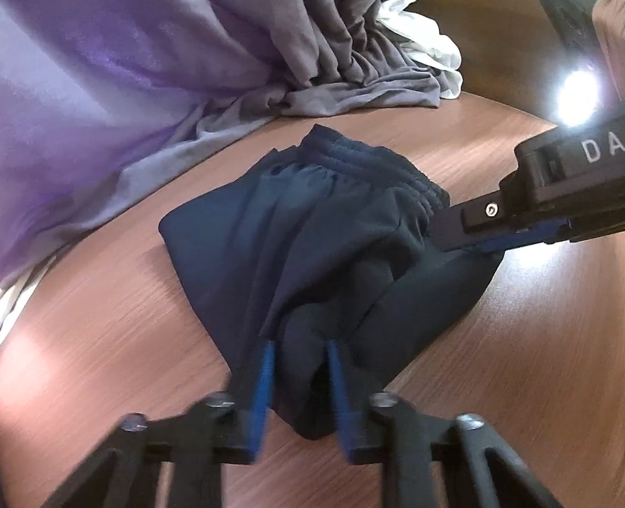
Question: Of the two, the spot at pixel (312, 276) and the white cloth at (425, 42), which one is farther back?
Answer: The white cloth at (425, 42) is deeper.

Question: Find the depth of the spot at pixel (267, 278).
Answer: Approximately 0.150 meters.

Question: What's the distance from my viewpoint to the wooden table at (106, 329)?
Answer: Its depth is about 0.185 meters.

